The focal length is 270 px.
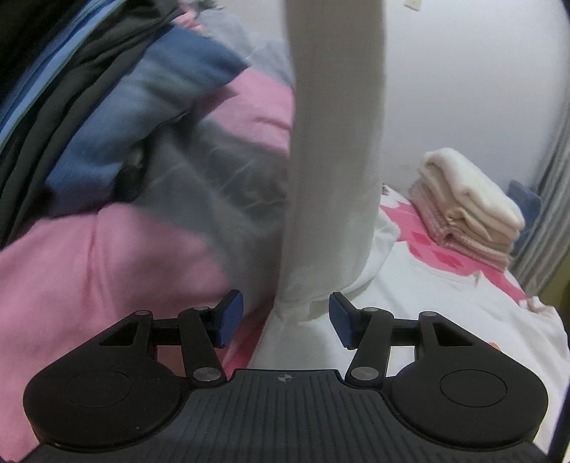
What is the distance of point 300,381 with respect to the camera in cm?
5.8

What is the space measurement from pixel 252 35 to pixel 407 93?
1.07m

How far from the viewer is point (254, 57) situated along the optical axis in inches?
13.38

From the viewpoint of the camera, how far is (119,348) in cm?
6.4

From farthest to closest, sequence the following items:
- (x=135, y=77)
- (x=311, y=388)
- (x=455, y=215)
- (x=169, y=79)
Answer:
(x=455, y=215) > (x=169, y=79) > (x=135, y=77) > (x=311, y=388)

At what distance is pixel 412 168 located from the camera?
4.182 ft

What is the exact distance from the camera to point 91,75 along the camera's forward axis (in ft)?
0.35

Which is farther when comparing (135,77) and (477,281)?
(477,281)

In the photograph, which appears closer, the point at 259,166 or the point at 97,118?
the point at 97,118

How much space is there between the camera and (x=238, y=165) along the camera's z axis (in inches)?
8.10

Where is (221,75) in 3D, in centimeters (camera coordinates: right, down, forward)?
(-5.4, -13.6, 19.4)

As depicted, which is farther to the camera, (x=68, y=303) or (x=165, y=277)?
(x=165, y=277)

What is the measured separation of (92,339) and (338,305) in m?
0.10

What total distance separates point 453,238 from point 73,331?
586 mm

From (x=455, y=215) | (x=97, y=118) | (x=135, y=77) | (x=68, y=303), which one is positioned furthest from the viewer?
(x=455, y=215)

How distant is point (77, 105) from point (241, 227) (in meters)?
0.13

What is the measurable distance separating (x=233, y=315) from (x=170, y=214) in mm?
75

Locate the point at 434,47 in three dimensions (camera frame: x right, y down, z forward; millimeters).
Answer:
(751, -943, 935)

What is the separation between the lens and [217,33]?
12.90 inches

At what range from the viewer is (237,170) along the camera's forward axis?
0.20 m

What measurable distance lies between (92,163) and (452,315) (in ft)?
1.27

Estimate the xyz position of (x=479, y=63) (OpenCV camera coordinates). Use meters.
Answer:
(1.020, -0.897, 0.889)

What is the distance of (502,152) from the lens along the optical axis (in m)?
1.07
